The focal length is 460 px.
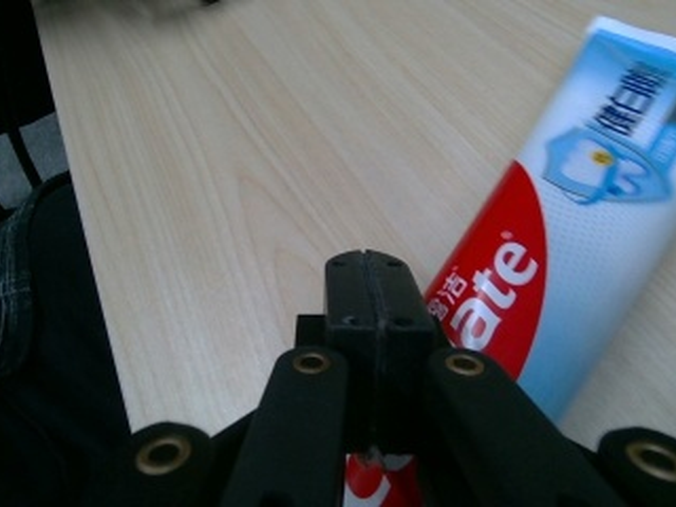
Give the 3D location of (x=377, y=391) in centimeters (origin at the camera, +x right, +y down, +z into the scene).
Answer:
(0.7, 2.3, 7.8)

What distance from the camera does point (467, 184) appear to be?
0.160 meters

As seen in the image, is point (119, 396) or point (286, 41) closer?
point (286, 41)

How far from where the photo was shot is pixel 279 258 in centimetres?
16.1

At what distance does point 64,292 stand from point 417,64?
22.3 centimetres

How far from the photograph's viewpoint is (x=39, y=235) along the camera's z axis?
0.262 m

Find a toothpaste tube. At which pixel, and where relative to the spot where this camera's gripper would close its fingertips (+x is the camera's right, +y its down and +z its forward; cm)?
(645, 113), offset (8.7, -4.8, 2.6)

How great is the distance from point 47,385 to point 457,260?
0.756ft

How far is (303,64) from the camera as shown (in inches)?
8.21

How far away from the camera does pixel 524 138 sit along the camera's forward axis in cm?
16.4

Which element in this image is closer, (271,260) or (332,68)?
(271,260)

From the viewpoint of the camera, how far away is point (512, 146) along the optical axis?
0.536 ft

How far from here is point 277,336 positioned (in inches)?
5.78

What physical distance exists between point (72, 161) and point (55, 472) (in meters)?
0.156

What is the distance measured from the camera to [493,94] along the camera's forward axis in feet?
0.579

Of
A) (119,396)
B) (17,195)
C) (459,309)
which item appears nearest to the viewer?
(459,309)

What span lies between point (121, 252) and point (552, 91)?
0.175 meters

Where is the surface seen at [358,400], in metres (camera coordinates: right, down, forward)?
(0.003, 0.025, 0.078)
